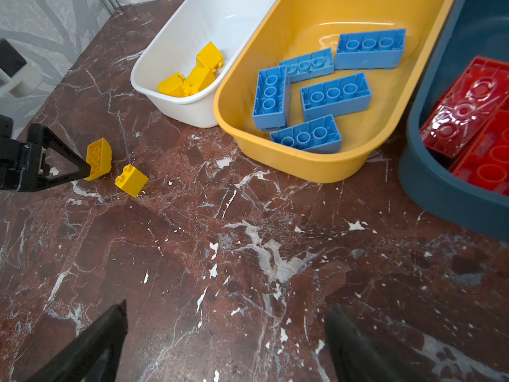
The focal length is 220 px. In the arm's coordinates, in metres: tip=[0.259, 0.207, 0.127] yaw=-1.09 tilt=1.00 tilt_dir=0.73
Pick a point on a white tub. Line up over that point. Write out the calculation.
White tub: at (221, 21)
Where the gripper would land: (266, 313)
Offset right in the picture ~ -0.033 m
Offset up in the picture ~ 0.434 m
Picture right, in the arm's axes = (cos(yaw), sin(yaw)) = (cos(-1.09), sin(-1.09)) = (0.462, -0.887)
Picture up, in the arm's axes = (-sin(yaw), cos(yaw)) = (0.887, 0.462)
Move = offset right * picture right + offset up * picture up = -0.033 * (0.462, -0.887) + 0.434 * (0.887, 0.462) = (0.370, 0.230) m
New position = tip + move = (0.259, 0.207) + (0.370, 0.230) = (0.629, 0.437) m
Distance to move = sqrt(0.370**2 + 0.230**2) = 0.436 m
Lined up before moving (within 0.02 m)? 0.436 >= 0.02, so no
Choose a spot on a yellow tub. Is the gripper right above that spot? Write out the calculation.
Yellow tub: at (302, 27)
Where the gripper would land: (266, 313)
Offset right in the picture ~ 0.087 m
Offset up in the picture ~ 0.328 m
Picture right, in the arm's axes = (cos(yaw), sin(yaw)) = (cos(-1.09), sin(-1.09)) = (0.462, -0.887)
Picture up, in the arm's axes = (-sin(yaw), cos(yaw)) = (0.887, 0.462)
Move = offset right * picture right + offset up * picture up = 0.087 * (0.462, -0.887) + 0.328 * (0.887, 0.462) = (0.331, 0.074) m
New position = tip + move = (0.259, 0.207) + (0.331, 0.074) = (0.590, 0.281) m
Distance to move = sqrt(0.331**2 + 0.074**2) = 0.339 m
Lined up (within 0.02 m)? 0.339 >= 0.02, so no
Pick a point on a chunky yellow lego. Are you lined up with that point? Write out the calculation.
Chunky yellow lego: at (98, 150)
Where the gripper would land: (266, 313)
Offset right in the picture ~ -0.240 m
Offset up in the picture ~ 0.215 m
Picture right, in the arm's axes = (cos(yaw), sin(yaw)) = (cos(-1.09), sin(-1.09)) = (0.462, -0.887)
Picture up, in the arm's axes = (-sin(yaw), cos(yaw)) = (0.887, 0.462)
Move = offset right * picture right + offset up * picture up = -0.240 * (0.462, -0.887) + 0.215 * (0.887, 0.462) = (0.080, 0.312) m
New position = tip + move = (0.259, 0.207) + (0.080, 0.312) = (0.339, 0.519) m
Distance to move = sqrt(0.080**2 + 0.312**2) = 0.322 m
Lined up (within 0.02 m)? 0.322 >= 0.02, so no
